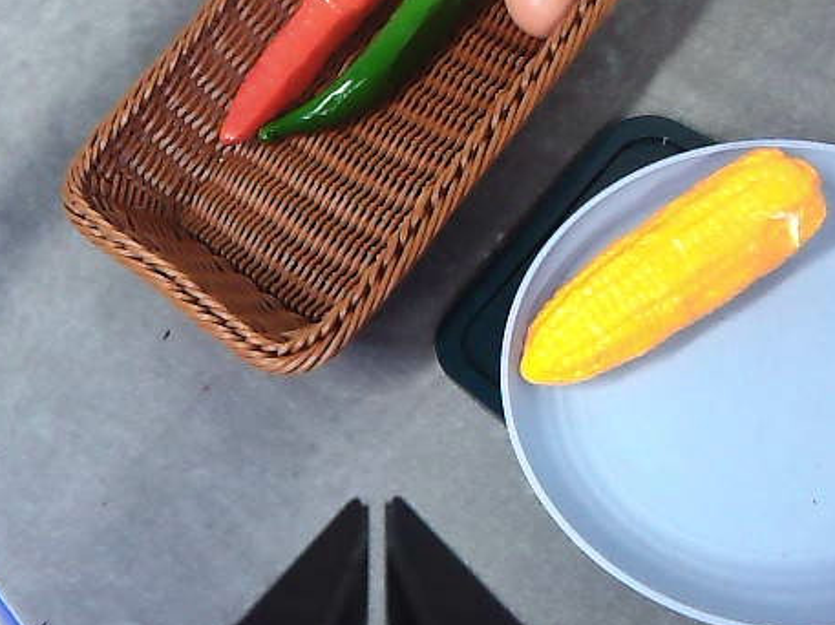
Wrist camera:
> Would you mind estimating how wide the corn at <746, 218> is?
4.3 cm
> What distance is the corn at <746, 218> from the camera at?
31.4 cm
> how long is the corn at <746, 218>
13.5 cm
